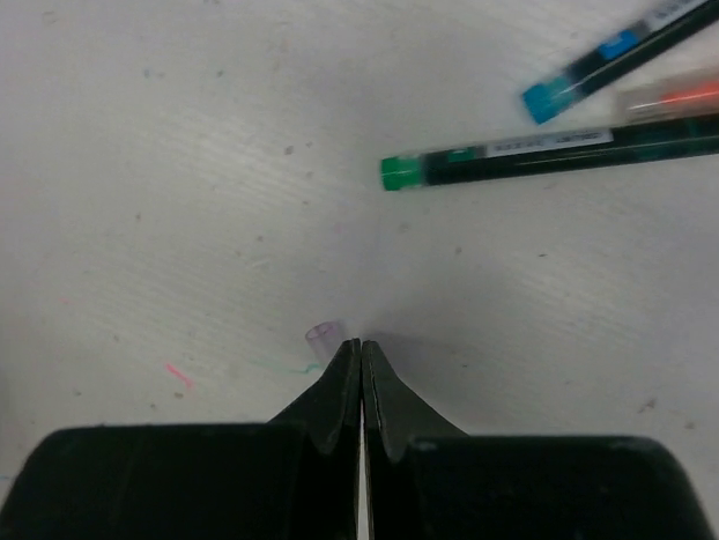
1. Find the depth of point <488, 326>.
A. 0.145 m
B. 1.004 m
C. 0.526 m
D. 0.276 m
A. 0.145 m
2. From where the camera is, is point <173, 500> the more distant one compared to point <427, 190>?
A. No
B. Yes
A. No
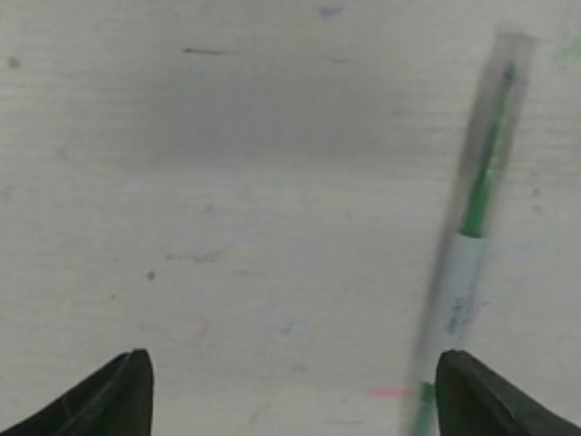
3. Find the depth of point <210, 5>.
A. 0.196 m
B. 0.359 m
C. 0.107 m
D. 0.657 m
A. 0.196 m
